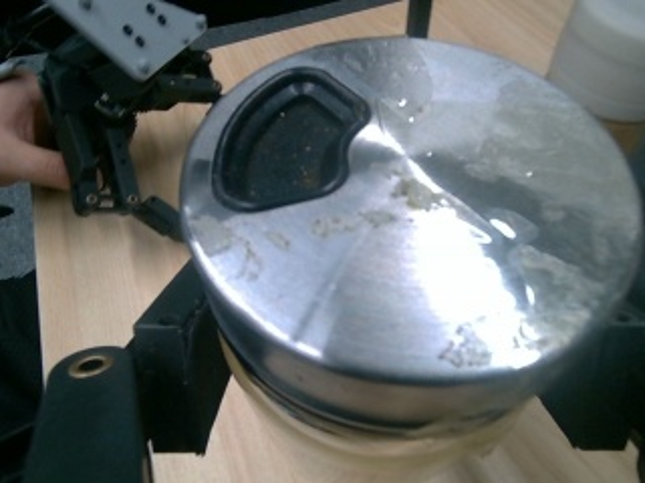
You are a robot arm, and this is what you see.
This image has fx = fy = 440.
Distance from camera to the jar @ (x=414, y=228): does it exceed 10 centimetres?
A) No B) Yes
A) No
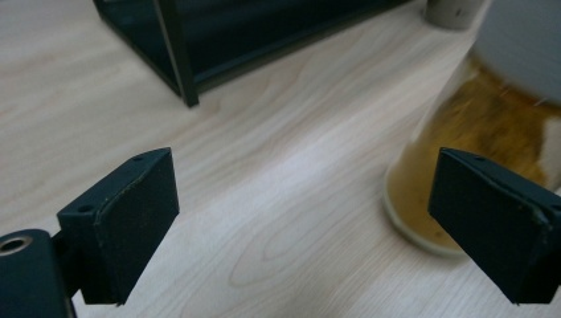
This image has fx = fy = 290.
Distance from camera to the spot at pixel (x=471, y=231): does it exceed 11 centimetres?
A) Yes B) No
B) No
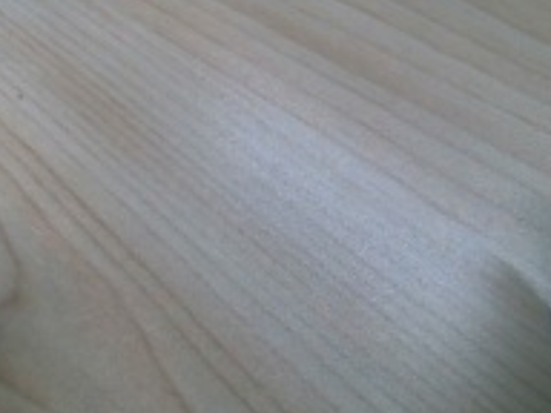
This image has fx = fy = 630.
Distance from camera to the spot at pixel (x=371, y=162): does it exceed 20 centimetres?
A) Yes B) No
B) No
